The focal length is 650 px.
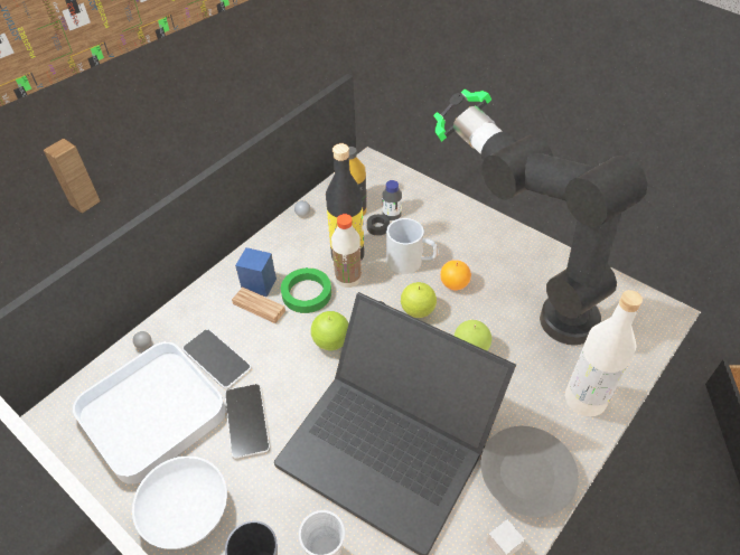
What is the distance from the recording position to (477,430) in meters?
1.135

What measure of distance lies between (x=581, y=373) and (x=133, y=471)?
2.653 feet

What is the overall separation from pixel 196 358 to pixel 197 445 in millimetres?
188

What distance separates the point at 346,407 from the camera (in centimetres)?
120.8

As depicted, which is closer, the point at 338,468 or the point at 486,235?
the point at 338,468

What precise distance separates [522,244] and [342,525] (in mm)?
778

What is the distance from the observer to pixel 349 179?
1.297m

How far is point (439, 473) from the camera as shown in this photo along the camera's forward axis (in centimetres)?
112.3

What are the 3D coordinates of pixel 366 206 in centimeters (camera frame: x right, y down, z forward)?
(-0.8, -17.2, 156.2)

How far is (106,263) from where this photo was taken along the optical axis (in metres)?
1.274

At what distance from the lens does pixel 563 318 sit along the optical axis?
129.2cm

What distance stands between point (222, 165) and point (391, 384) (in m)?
0.609

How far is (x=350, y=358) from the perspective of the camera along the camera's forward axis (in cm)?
122.1

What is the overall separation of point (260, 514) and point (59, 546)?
0.994 meters

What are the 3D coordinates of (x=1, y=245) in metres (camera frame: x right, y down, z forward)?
(-1.450, -0.126, 2.508)

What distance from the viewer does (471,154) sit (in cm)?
280.9

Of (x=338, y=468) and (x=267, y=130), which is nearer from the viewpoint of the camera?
(x=338, y=468)

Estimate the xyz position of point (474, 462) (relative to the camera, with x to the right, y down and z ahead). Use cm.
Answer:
(18.2, 32.3, 113.6)

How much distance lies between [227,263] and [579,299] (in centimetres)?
76.0

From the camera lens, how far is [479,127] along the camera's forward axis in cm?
123.8
